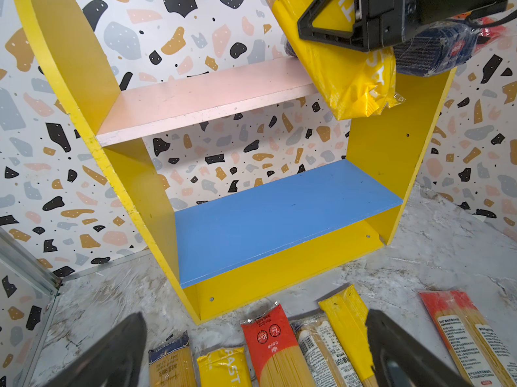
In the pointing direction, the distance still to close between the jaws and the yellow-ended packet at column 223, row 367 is 16.6 cm.
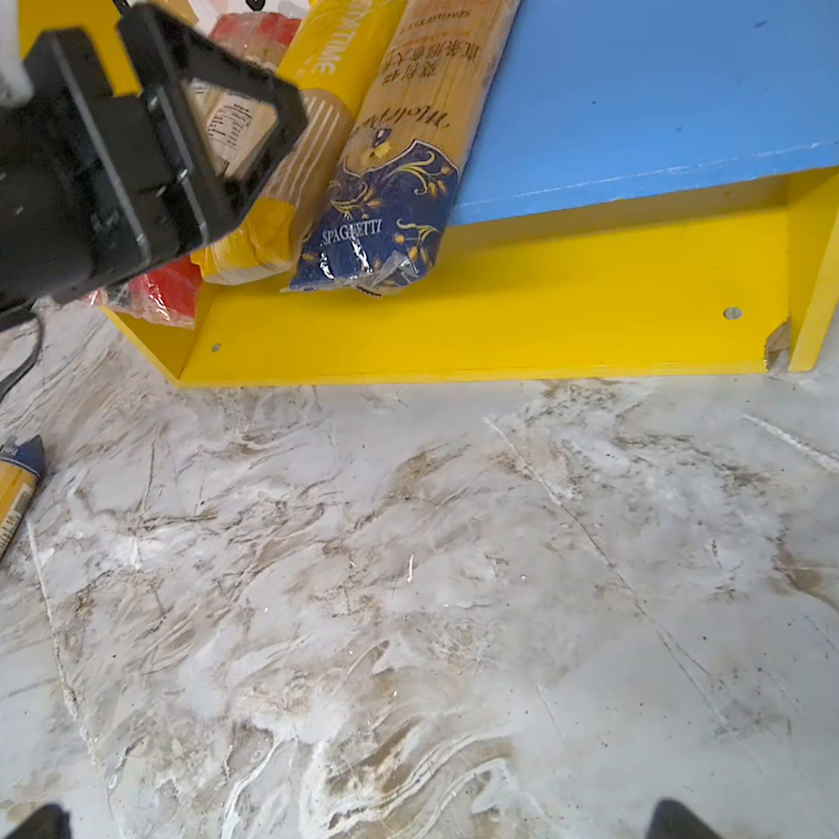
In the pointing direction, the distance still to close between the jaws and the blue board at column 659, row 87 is 29.1 cm.
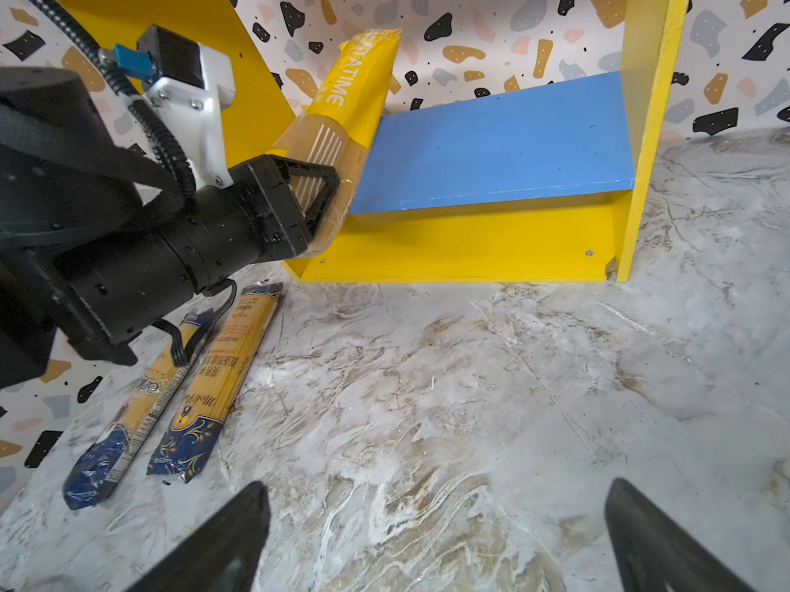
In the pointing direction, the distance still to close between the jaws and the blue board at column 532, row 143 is 36.2 cm.
